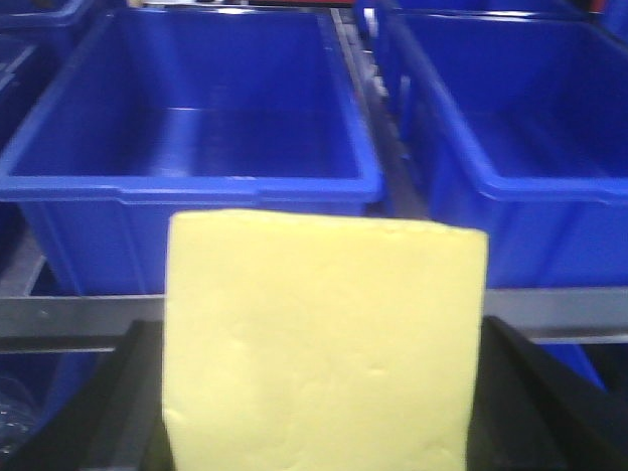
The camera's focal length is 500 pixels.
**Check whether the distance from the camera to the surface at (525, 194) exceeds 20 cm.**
Yes

